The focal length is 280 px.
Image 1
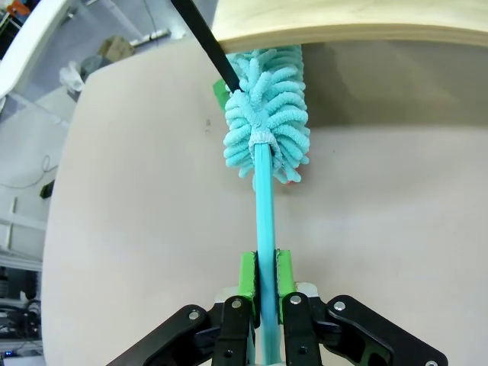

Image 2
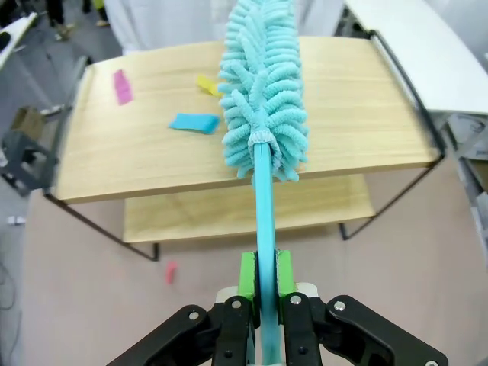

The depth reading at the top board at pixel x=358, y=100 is 273 mm.
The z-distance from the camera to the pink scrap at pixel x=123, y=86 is 288 mm.
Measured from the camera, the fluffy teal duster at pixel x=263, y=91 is 172 mm away.
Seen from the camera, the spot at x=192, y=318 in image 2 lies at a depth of 97 mm.
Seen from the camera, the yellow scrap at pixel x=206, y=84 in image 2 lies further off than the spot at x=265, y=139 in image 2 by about 118 mm.
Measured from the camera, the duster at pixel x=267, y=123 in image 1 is 175 mm away.
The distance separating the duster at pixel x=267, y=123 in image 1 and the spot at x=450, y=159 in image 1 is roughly 213 mm.
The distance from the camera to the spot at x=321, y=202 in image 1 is 273 mm.
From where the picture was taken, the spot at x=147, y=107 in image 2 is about 272 mm away.
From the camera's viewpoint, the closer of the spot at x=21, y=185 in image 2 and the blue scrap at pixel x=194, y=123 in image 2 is the blue scrap at pixel x=194, y=123 in image 2.
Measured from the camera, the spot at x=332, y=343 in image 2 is 95 mm away.
